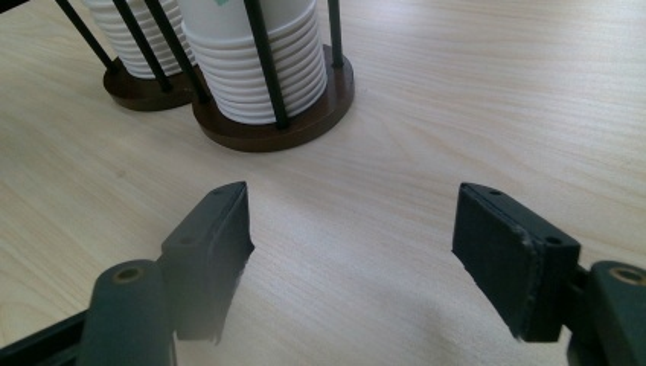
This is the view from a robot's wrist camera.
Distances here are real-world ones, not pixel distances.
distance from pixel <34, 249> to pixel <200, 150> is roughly 9.9 cm
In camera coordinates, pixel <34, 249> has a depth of 17.3 cm.
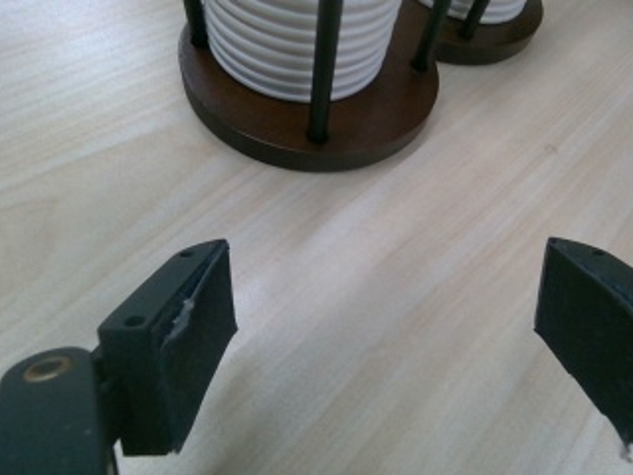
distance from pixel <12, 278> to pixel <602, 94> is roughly 26.5 cm
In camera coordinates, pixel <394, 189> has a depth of 16.5 cm.
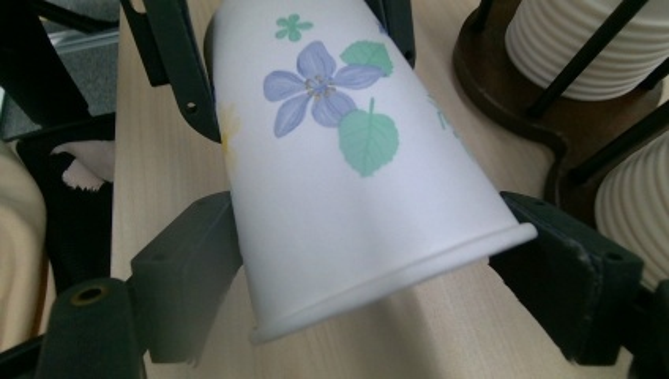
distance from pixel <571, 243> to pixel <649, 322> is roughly 1.7 cm
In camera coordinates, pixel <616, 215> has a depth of 13.5 cm.
